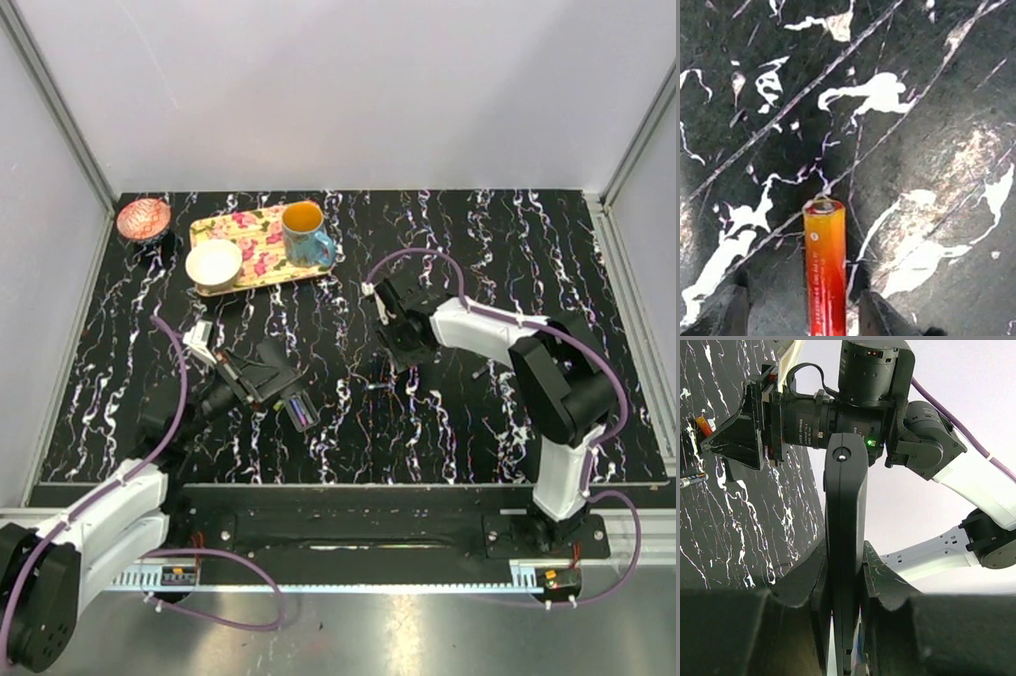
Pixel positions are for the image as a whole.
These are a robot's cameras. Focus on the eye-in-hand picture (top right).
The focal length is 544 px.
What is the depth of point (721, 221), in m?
0.141
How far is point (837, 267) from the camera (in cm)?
14.0
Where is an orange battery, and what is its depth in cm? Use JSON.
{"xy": [825, 274], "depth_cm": 14.0}
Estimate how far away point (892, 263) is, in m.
0.150
